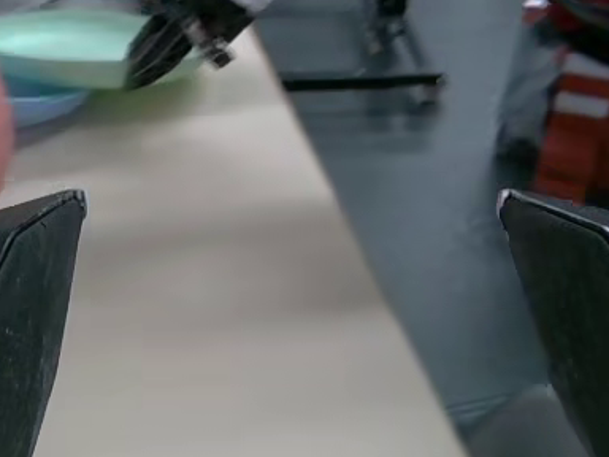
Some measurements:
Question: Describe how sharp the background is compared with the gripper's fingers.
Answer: The background is blurry, while the gripper's fingers look sharper.

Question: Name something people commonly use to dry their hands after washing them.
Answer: A towel

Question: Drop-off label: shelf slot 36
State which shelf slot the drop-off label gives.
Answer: The label gives shelf slot 36.

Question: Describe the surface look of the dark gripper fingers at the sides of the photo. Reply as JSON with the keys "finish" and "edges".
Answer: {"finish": "dark with scuff marks", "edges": "worn and lighter"}

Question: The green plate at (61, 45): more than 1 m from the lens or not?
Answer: no

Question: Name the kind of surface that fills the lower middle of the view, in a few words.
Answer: A pale, plain tabletop

